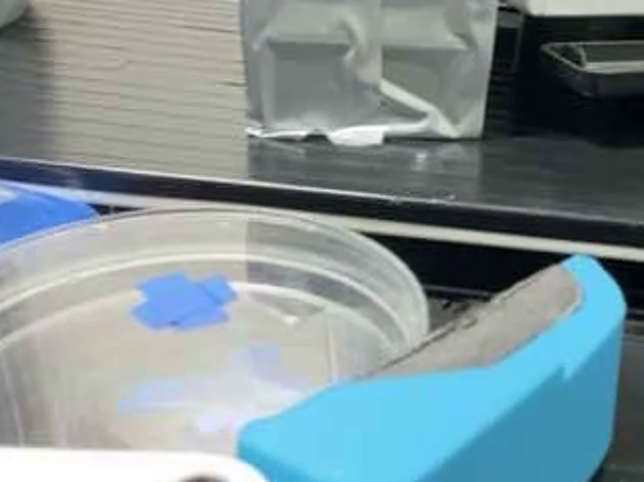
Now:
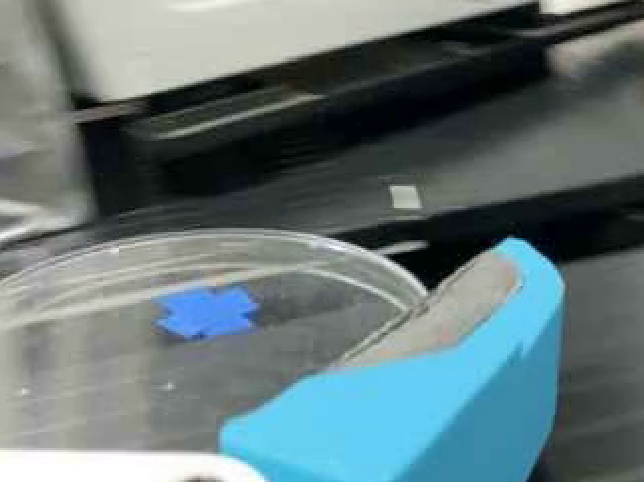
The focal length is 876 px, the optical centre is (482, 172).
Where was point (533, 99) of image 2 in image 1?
out of view
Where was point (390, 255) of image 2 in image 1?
out of view
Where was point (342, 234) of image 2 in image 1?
out of view
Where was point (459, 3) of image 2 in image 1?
out of view
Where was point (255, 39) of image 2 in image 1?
out of view
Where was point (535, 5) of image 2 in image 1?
out of view
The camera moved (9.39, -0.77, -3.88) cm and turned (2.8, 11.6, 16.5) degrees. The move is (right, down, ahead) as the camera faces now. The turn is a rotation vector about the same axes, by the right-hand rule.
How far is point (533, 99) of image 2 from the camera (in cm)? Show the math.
Match in image 1: out of view, so can't triangulate
Depth ≈ 44.3 cm
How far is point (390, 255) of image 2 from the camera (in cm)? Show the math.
Match in image 1: out of view, so can't triangulate
Depth ≈ 32.3 cm
